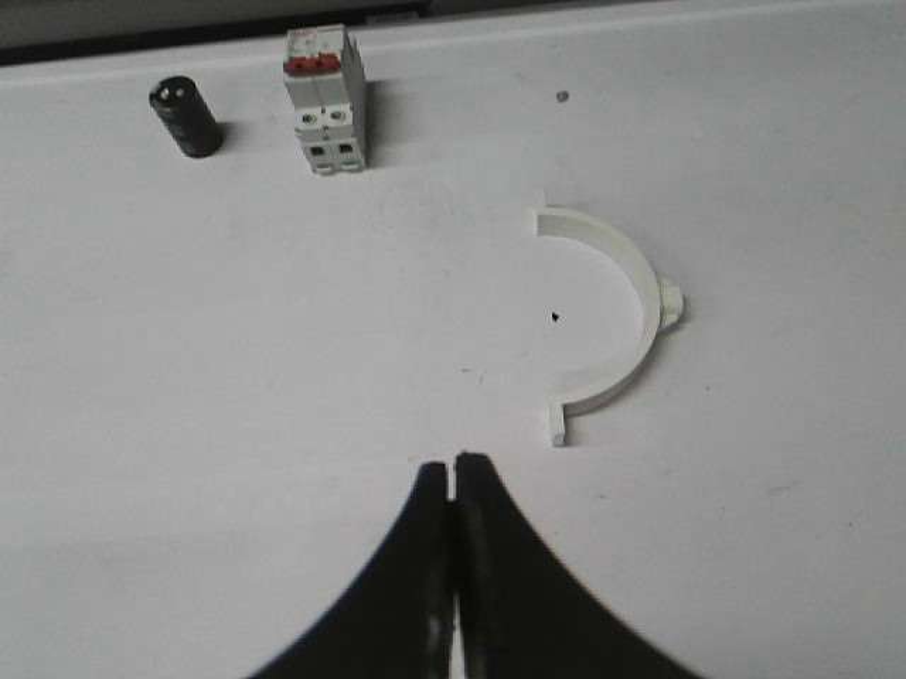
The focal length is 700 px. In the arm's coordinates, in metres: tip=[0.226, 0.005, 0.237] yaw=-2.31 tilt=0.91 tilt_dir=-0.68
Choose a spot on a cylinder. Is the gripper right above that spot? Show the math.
Cylinder: pixel (177, 102)
Where the gripper would land: (510, 662)
Gap right in the picture ≈ -0.183 m
Gap up in the picture ≈ 0.309 m
Picture right, in the arm's axes = (cos(yaw), sin(yaw)) = (cos(-2.31), sin(-2.31)) = (-0.674, -0.739)
Picture up, in the arm's axes = (-sin(yaw), cos(yaw)) = (0.739, -0.674)
Move = gap right · picture right + gap up · picture up = -0.183 · (-0.674, -0.739) + 0.309 · (0.739, -0.674) = (0.352, -0.073) m
New position = tip + move = (0.226, 0.005) + (0.352, -0.073) = (0.578, -0.068) m
Distance to move = √(0.352² + (-0.073)²) = 0.359 m
Lined up (within 0.02 m)? 0.359 ≥ 0.02, so no
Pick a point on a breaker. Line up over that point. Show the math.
Breaker: pixel (322, 67)
Where the gripper would land: (510, 662)
Gap right in the picture ≈ -0.086 m
Gap up in the picture ≈ 0.299 m
Picture right, in the arm's axes = (cos(yaw), sin(yaw)) = (cos(-2.31), sin(-2.31)) = (-0.674, -0.739)
Picture up, in the arm's axes = (-sin(yaw), cos(yaw)) = (0.739, -0.674)
Move = gap right · picture right + gap up · picture up = -0.086 · (-0.674, -0.739) + 0.299 · (0.739, -0.674) = (0.279, -0.138) m
New position = tip + move = (0.226, 0.005) + (0.279, -0.138) = (0.505, -0.133) m
Distance to move = √(0.279² + (-0.138)²) = 0.311 m
Already lined up (within 0.02 m)? 0.311 ≥ 0.02, so no
